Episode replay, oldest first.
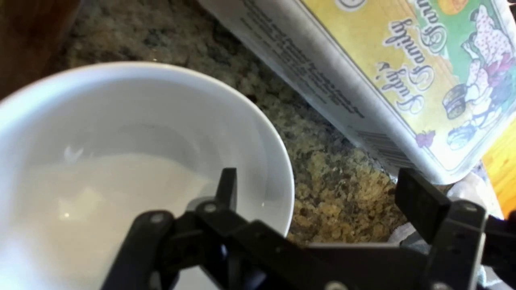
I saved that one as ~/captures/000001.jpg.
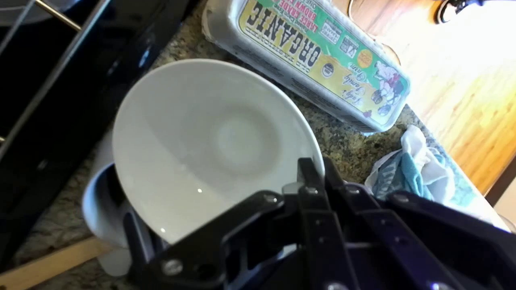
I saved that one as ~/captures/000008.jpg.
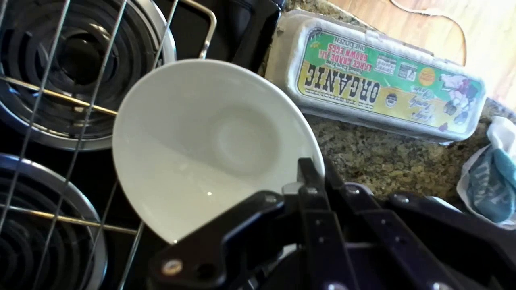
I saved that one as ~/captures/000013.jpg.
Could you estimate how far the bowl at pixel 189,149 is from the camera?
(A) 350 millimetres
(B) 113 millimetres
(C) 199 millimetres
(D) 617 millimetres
C
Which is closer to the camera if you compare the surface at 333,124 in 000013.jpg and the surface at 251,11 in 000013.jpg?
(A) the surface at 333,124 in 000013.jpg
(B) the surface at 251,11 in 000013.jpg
B
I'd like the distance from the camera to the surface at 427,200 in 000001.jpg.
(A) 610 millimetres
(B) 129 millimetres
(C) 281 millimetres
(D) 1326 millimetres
B
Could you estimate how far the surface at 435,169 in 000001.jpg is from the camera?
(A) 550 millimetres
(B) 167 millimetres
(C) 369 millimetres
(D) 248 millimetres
B
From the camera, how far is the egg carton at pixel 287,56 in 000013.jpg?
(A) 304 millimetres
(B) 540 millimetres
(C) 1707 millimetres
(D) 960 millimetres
A
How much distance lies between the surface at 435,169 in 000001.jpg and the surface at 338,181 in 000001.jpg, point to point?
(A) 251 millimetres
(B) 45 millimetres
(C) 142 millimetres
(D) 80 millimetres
D
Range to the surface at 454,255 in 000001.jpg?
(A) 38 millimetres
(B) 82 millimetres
B
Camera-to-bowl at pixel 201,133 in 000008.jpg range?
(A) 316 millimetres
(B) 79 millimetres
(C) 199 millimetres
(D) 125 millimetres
C
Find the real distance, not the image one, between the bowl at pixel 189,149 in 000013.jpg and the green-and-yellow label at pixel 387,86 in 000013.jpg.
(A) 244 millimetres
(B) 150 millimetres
A
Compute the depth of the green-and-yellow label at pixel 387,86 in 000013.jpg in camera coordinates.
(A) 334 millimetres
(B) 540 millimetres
A
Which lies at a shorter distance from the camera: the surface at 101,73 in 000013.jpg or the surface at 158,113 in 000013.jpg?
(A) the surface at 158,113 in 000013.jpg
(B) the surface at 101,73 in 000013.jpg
A
